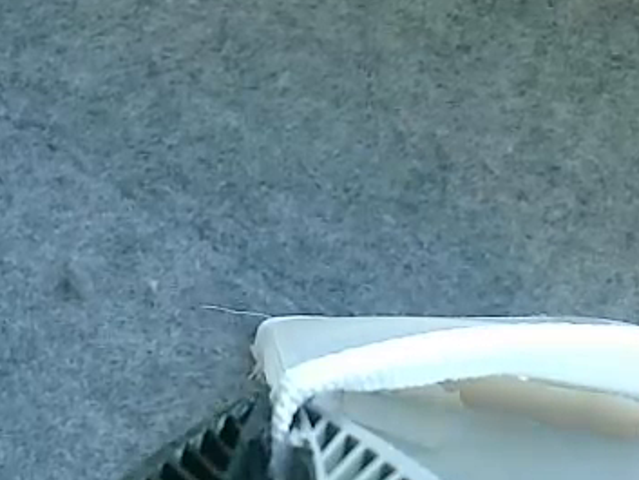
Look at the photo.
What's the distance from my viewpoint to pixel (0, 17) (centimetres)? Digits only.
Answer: 36.3
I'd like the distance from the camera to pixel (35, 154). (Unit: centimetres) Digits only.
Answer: 33.7
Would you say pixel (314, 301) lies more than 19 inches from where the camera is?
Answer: no
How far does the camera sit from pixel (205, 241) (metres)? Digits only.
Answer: 0.328
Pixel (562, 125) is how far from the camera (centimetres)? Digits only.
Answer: 36.7
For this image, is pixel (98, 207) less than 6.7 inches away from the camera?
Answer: no
